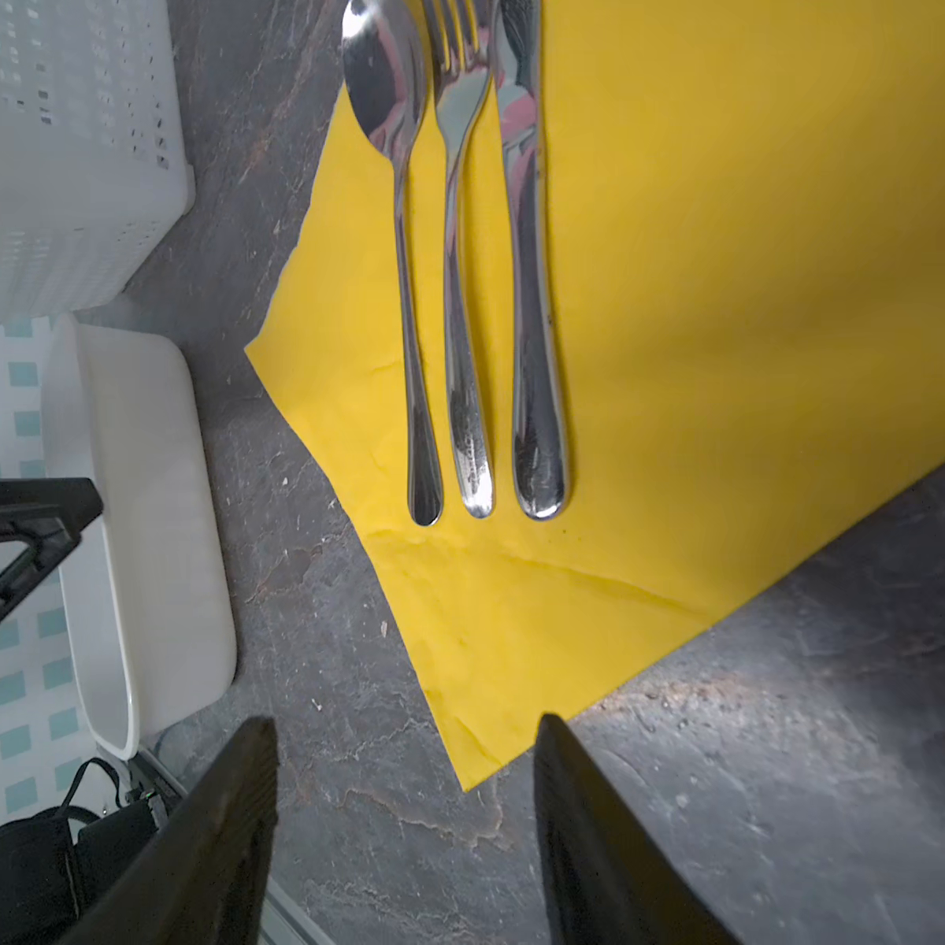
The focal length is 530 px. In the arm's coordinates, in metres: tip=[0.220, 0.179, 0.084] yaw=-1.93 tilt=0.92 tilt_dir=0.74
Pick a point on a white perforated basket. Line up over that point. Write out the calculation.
White perforated basket: pixel (63, 168)
Spot straight below the gripper: (596, 638)
Error right in the image ≈ -0.234 m
Error up in the image ≈ 0.159 m
Image right, in the arm's axes = (cos(yaw), sin(yaw)) = (cos(-1.93), sin(-1.93)) = (-0.352, -0.936)
Image up, in the arm's axes = (-sin(yaw), cos(yaw)) = (0.936, -0.352)
Move = error right × image right + error up × image up = -0.234 × (-0.352, -0.936) + 0.159 × (0.936, -0.352) = (0.231, 0.163) m
Goal = tip + move = (0.220, 0.179) + (0.231, 0.163) = (0.451, 0.342) m
Length of the move = √(0.231² + 0.163²) = 0.283 m
Lined up already (within 0.02 m)? 0.283 ≥ 0.02, so no
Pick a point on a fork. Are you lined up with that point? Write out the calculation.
Fork: pixel (461, 70)
Spot straight below the gripper: (596, 638)
Error right in the image ≈ -0.047 m
Error up in the image ≈ 0.151 m
Image right, in the arm's axes = (cos(yaw), sin(yaw)) = (cos(-1.93), sin(-1.93)) = (-0.352, -0.936)
Image up, in the arm's axes = (-sin(yaw), cos(yaw)) = (0.936, -0.352)
Move = error right × image right + error up × image up = -0.047 × (-0.352, -0.936) + 0.151 × (0.936, -0.352) = (0.158, -0.009) m
Goal = tip + move = (0.220, 0.179) + (0.158, -0.009) = (0.378, 0.170) m
Length of the move = √(0.158² + (-0.009)²) = 0.158 m
Lined up (within 0.02 m)? 0.158 ≥ 0.02, so no
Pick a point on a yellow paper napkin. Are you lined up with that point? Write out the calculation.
Yellow paper napkin: pixel (861, 194)
Spot straight below the gripper: (596, 638)
Error right in the image ≈ 0.048 m
Error up in the image ≈ 0.094 m
Image right, in the arm's axes = (cos(yaw), sin(yaw)) = (cos(-1.93), sin(-1.93)) = (-0.352, -0.936)
Image up, in the arm's axes = (-sin(yaw), cos(yaw)) = (0.936, -0.352)
Move = error right × image right + error up × image up = 0.048 × (-0.352, -0.936) + 0.094 × (0.936, -0.352) = (0.071, -0.078) m
Goal = tip + move = (0.220, 0.179) + (0.071, -0.078) = (0.291, 0.101) m
Length of the move = √(0.071² + (-0.078)²) = 0.105 m
Lined up (within 0.02 m)? 0.105 ≥ 0.02, so no
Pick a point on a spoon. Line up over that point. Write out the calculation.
Spoon: pixel (383, 61)
Spot straight below the gripper: (596, 638)
Error right in the image ≈ -0.070 m
Error up in the image ≈ 0.158 m
Image right, in the arm's axes = (cos(yaw), sin(yaw)) = (cos(-1.93), sin(-1.93)) = (-0.352, -0.936)
Image up, in the arm's axes = (-sin(yaw), cos(yaw)) = (0.936, -0.352)
Move = error right × image right + error up × image up = -0.070 × (-0.352, -0.936) + 0.158 × (0.936, -0.352) = (0.173, 0.010) m
Goal = tip + move = (0.220, 0.179) + (0.173, 0.010) = (0.393, 0.189) m
Length of the move = √(0.173² + 0.010²) = 0.173 m
Lined up already (within 0.02 m)? 0.173 ≥ 0.02, so no
